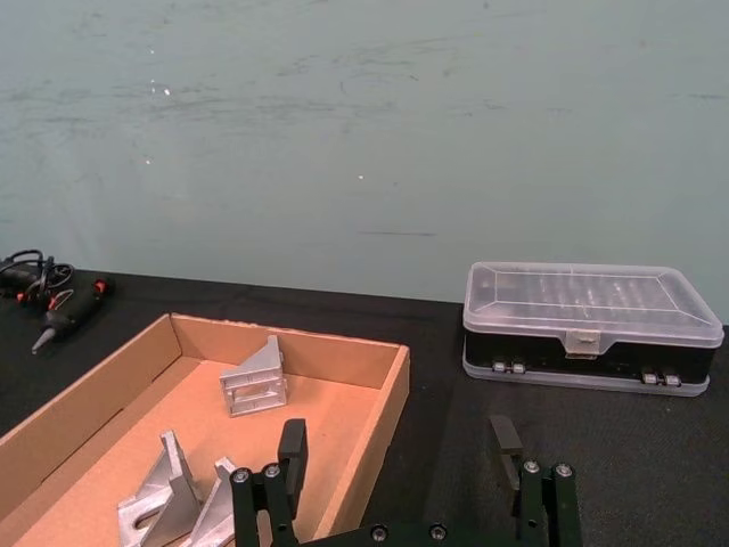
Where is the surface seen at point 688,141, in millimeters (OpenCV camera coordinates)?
(387, -158, 529)

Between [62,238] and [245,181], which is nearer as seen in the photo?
[245,181]

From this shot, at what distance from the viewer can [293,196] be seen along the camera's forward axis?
74.1cm

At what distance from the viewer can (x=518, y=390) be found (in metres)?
0.309

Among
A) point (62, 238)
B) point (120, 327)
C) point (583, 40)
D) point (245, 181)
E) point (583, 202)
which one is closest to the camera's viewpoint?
point (120, 327)

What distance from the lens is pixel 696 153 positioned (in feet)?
1.744

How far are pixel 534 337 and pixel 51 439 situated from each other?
31.1 centimetres

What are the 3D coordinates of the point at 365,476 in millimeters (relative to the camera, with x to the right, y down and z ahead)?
(1, 104, 229)

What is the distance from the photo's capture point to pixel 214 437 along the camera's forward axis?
11.51 inches

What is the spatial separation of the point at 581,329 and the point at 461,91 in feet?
1.334

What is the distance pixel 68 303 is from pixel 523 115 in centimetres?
56.1

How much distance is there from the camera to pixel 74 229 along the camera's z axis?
0.961 metres

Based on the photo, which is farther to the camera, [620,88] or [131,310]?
[620,88]

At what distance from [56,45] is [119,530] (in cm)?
83.6

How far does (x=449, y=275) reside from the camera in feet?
2.350

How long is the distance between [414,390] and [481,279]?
101 mm

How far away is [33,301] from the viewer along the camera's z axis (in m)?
0.444

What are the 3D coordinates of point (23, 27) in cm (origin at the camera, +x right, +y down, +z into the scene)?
(-58.0, -42.1, 76.0)

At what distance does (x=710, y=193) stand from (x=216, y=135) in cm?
70.5

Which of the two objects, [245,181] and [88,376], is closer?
[88,376]

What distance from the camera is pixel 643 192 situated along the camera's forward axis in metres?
0.569

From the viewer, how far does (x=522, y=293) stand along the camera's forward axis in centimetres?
32.6

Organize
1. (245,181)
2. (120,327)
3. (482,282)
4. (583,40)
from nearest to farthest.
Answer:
(482,282), (120,327), (583,40), (245,181)
